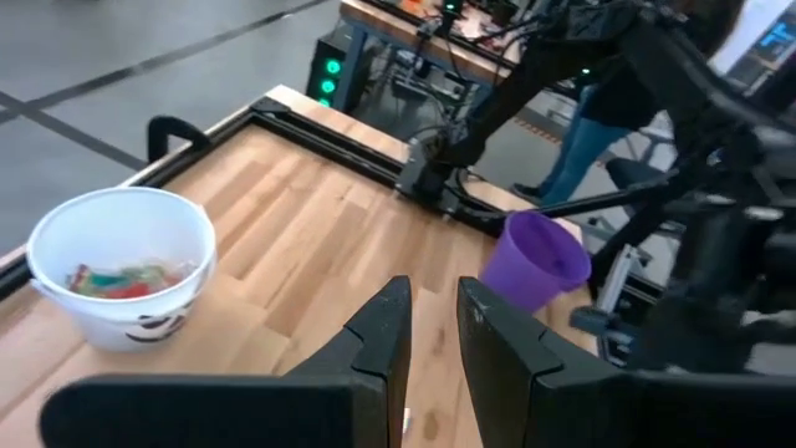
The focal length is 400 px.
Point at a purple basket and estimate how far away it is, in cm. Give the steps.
Position in the image: (540, 271)
Opposite edges: (496, 244), (580, 284)
Size in pixels = √((580 - 496)² + (284 - 244)²) = 93 px
Physical size ≈ 13.4 cm
Depth = focal length × physical size / size in pixels = 400 × 13.4 / 93 = 57.6 cm
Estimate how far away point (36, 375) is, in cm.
37.5
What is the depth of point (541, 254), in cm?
69.6
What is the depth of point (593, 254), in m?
0.78
